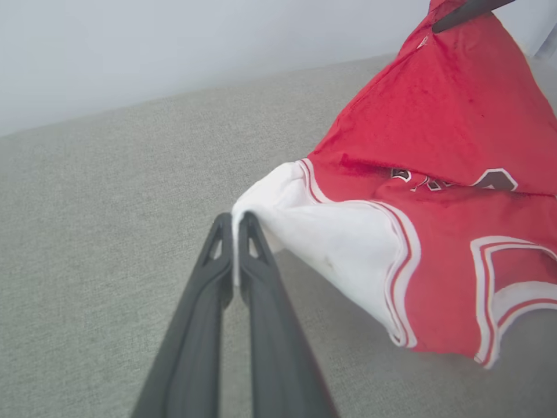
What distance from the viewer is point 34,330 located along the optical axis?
7.76 inches

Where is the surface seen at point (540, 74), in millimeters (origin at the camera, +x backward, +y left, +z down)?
(-484, -437, -224)

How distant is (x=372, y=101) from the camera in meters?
0.285

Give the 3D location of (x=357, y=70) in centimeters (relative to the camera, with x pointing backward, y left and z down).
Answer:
(-46.3, -12.7, -22.4)

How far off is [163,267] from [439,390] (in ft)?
0.741

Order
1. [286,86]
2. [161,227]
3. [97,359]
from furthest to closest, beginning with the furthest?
[286,86] → [161,227] → [97,359]

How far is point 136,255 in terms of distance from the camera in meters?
0.238

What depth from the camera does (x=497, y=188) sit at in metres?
0.292

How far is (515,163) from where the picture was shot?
287 millimetres

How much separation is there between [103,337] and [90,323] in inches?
0.63

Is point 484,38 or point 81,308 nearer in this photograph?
point 81,308

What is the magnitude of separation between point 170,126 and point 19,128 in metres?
0.401

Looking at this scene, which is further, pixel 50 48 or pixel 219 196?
pixel 50 48

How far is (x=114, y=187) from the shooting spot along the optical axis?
28.4 cm

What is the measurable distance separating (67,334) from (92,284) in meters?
0.040

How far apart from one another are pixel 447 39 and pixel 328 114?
146mm

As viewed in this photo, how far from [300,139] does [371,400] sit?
0.846 feet

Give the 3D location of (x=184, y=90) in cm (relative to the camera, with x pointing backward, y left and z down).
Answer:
(-58.1, 20.0, -25.4)

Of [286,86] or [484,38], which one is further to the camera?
[286,86]

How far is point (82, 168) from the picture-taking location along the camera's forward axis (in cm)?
30.3

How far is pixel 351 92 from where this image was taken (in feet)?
1.351

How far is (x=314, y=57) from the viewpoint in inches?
25.63

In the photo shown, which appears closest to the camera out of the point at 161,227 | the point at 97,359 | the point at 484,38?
the point at 97,359
